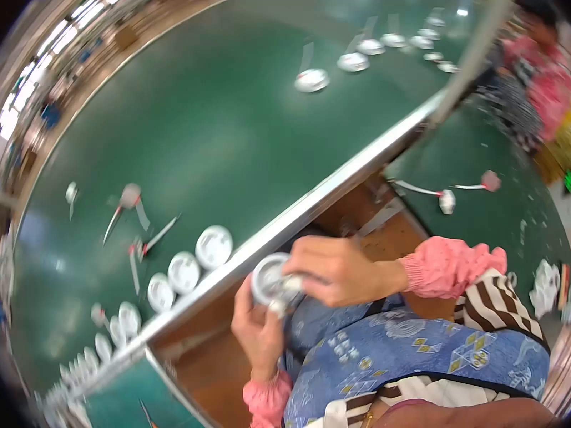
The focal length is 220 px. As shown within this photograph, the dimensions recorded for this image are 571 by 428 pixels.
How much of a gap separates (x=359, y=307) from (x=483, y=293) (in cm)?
25.2

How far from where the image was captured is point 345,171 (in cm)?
40.4

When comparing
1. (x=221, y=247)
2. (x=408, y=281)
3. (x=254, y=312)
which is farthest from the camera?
(x=221, y=247)

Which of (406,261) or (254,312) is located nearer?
(406,261)

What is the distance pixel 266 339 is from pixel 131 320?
38.3 centimetres

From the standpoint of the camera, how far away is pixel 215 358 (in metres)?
1.28

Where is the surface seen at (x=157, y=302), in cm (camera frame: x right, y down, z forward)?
(-28.3, 19.2, 39.5)

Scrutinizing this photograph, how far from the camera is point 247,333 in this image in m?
0.26

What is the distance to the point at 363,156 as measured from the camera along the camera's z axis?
1.335 feet

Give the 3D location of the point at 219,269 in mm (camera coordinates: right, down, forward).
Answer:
(-127, 105, 396)

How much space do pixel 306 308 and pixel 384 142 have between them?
40.1 cm

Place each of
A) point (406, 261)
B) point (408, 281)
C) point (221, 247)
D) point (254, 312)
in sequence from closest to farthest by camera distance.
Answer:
point (408, 281), point (406, 261), point (254, 312), point (221, 247)

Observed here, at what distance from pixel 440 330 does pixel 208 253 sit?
423mm

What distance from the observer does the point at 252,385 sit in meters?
0.27

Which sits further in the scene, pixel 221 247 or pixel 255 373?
pixel 221 247

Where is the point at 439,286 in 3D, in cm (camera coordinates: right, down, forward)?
(21.6, 10.2, 24.1)

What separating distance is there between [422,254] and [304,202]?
225 millimetres

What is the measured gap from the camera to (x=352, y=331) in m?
0.31

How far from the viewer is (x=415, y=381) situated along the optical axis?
5.73 inches

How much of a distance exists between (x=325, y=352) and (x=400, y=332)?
132 mm

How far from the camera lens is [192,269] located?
39.9 centimetres

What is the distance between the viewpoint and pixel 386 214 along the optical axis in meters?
0.62
